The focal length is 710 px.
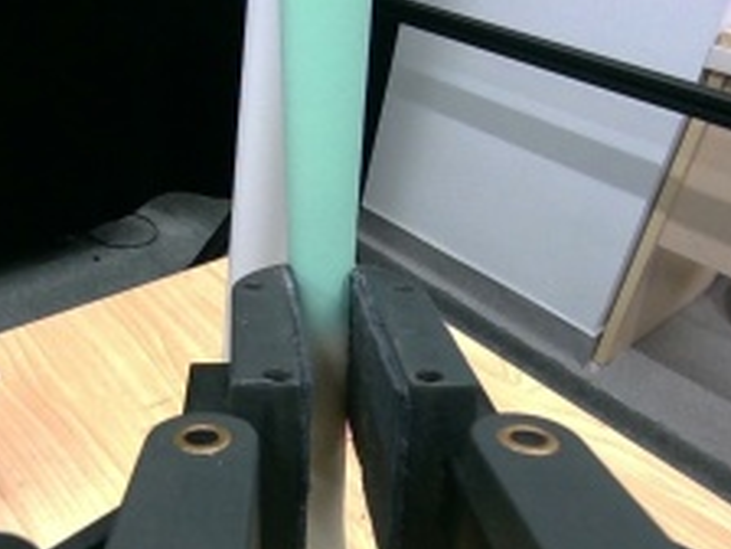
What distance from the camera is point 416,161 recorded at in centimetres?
188.6

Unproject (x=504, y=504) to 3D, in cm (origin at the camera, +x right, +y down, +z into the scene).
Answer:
(1.2, 2.0, 6.4)

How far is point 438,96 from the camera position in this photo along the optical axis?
5.807 feet

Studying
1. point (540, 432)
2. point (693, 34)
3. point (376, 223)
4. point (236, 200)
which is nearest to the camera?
point (540, 432)

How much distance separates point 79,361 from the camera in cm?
56.1

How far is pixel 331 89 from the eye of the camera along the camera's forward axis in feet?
0.282

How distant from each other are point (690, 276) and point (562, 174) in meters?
0.478

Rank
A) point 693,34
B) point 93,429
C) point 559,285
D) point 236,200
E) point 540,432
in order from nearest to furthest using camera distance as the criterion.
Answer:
1. point 540,432
2. point 236,200
3. point 93,429
4. point 693,34
5. point 559,285

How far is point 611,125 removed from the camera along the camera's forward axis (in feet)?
4.921

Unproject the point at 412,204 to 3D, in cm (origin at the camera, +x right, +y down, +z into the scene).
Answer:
(11.8, -18.6, 193.3)

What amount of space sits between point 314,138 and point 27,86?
1565 mm

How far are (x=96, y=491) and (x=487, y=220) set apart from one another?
4.710ft

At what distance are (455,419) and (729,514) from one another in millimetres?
543

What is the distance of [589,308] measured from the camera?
1.665 metres

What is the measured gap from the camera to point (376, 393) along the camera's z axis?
0.085 metres

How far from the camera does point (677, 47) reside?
4.426 feet

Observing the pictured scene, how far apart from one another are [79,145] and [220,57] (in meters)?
0.438

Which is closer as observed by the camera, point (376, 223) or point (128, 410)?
point (128, 410)

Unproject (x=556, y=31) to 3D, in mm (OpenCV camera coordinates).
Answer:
(374, -487, 1493)

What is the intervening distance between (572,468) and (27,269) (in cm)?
186.5

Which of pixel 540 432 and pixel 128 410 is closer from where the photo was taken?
pixel 540 432

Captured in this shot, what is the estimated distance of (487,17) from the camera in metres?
1.584

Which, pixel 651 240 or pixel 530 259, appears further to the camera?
pixel 530 259
